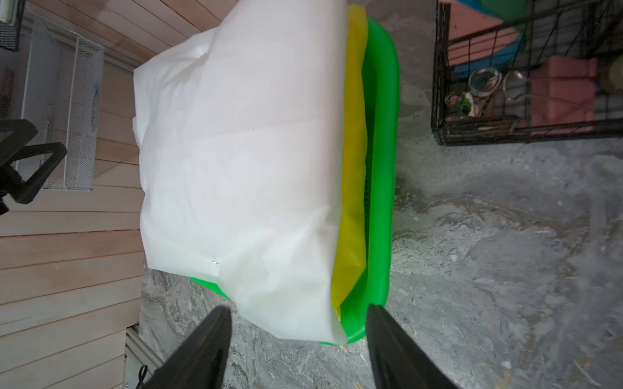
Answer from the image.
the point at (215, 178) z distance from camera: 6.3 inches.
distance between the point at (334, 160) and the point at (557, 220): 7.6 inches.
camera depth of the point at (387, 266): 6.6 inches.
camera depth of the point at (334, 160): 5.3 inches.
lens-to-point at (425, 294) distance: 9.2 inches.
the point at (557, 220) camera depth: 7.3 inches.
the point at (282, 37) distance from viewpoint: 5.1 inches.
